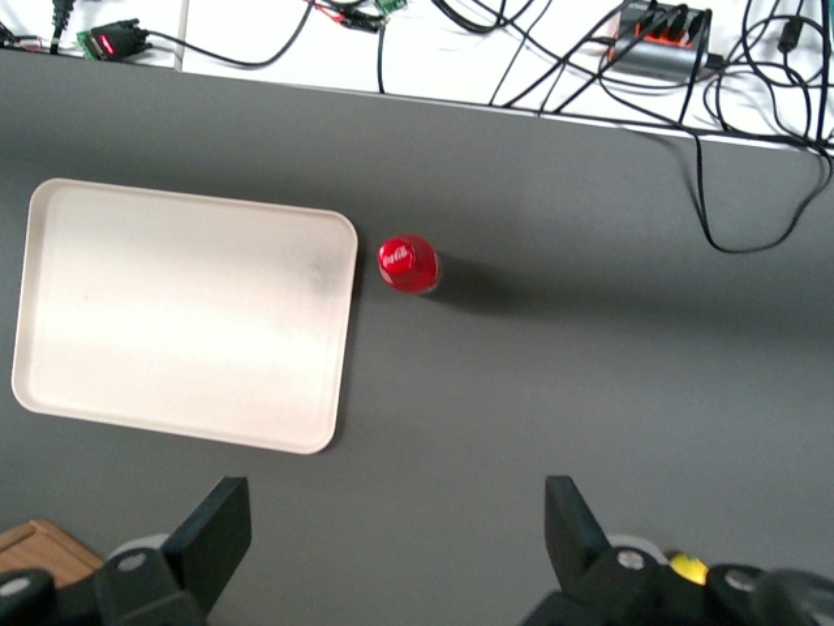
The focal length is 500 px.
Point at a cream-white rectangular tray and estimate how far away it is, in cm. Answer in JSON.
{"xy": [180, 313], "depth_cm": 56.6}
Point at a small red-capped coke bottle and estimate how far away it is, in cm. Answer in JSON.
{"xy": [407, 257], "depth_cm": 39.8}
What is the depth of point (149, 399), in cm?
56.9
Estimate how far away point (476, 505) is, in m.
0.548
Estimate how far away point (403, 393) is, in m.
0.552
